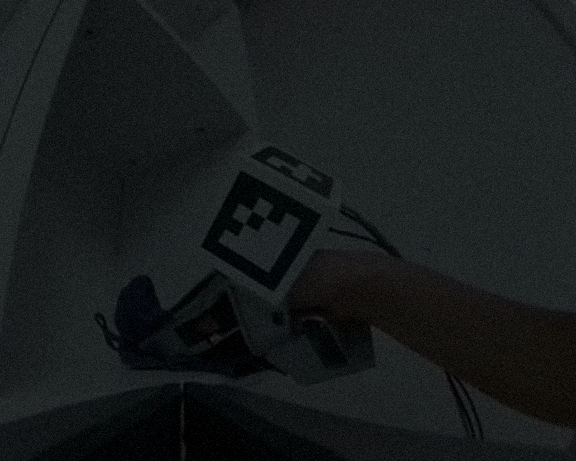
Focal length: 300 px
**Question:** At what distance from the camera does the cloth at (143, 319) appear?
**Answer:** 21.9 cm.

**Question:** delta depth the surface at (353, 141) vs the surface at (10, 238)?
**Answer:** 65.3 cm.

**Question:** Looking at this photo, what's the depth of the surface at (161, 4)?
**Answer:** 43.9 cm.

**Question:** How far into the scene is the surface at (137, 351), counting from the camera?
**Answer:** 22.4 cm.

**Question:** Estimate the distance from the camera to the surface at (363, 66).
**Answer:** 78.6 cm.

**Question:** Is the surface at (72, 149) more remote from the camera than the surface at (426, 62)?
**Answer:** No.

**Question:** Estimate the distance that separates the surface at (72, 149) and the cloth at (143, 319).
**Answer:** 29.0 cm.

